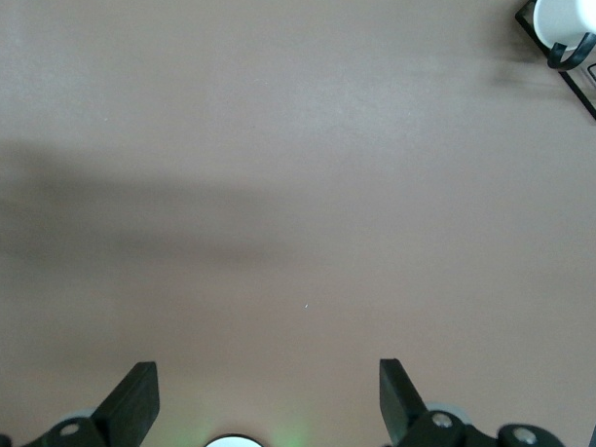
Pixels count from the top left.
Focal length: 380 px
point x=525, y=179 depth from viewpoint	0.62m.
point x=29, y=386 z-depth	0.70m.
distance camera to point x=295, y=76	0.58m.
